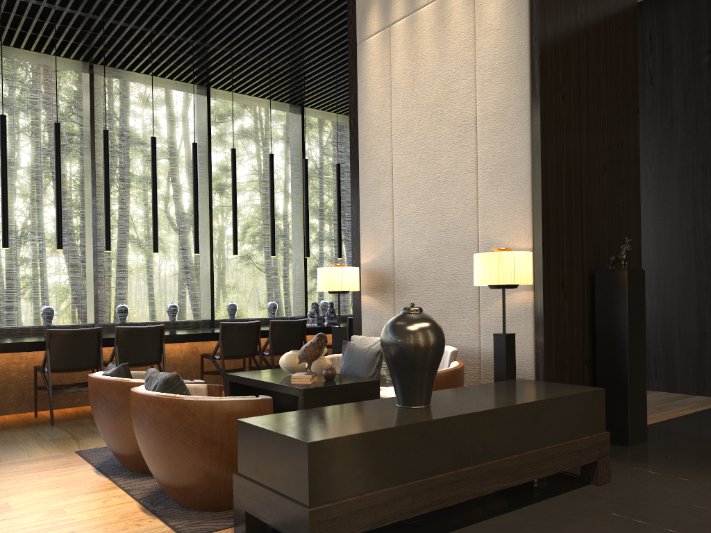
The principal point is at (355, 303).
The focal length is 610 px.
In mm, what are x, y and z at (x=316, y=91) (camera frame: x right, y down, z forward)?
(-551, -2965, 8637)

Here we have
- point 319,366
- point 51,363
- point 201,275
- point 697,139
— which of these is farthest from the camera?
point 201,275

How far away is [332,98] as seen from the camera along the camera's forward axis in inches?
349

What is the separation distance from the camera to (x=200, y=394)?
3.54 metres

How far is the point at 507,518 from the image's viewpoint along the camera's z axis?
9.34 ft

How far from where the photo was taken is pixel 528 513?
9.56 ft

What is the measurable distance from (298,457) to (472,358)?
2.57m

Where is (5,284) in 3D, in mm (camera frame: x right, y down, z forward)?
(-10394, -555, 18239)

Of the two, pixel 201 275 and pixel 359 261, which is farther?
pixel 201 275

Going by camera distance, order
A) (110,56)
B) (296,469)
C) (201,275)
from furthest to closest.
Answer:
(201,275) > (110,56) > (296,469)

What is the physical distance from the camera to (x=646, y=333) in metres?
6.61

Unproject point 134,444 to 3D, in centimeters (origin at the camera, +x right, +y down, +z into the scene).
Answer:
(-130, 84, 363)

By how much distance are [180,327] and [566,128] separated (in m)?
5.63

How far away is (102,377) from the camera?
3.68 m

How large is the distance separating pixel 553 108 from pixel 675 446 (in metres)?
2.42

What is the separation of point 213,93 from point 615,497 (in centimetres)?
744

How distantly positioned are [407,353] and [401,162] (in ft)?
9.14

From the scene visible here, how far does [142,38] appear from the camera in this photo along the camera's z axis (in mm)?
6726

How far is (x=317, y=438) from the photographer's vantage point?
2.29 meters

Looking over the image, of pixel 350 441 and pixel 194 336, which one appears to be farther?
pixel 194 336

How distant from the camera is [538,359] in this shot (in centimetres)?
413

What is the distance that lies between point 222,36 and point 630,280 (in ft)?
16.6

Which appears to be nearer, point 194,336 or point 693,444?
point 693,444
